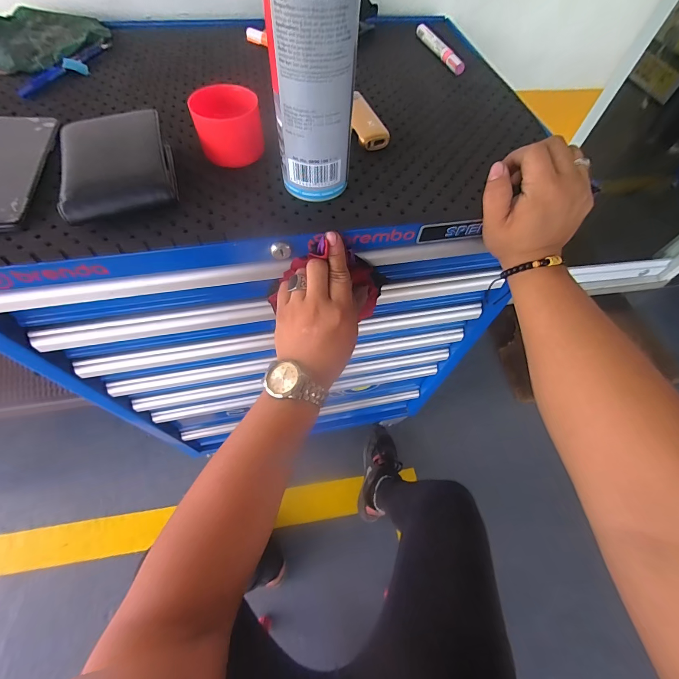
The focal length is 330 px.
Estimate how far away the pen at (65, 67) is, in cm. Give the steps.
Edges: (18, 91), (111, 47)
Actual span across the line of sight ≈ 12.8 cm
Apparent span = sqrt((111 - 18)^2 + (91 - 47)^2) = 103 px
Depth = focal length * actual span / apparent span = 330 * 12.8 / 103 = 41.0 cm
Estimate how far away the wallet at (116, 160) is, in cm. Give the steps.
Edges: (60, 166), (174, 166)
Actual span across the line of sight ≈ 10.1 cm
Apparent span = 174 - 60 = 114 px
Depth = focal length * actual span / apparent span = 330 * 10.1 / 114 = 29.2 cm
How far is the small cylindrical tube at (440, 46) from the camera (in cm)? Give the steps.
Edges: (417, 26), (463, 72)
Actual span across the line of sight ≈ 9.6 cm
Apparent span = sqrt((463 - 417)^2 + (72 - 26)^2) = 65 px
Depth = focal length * actual span / apparent span = 330 * 9.6 / 65 = 48.7 cm
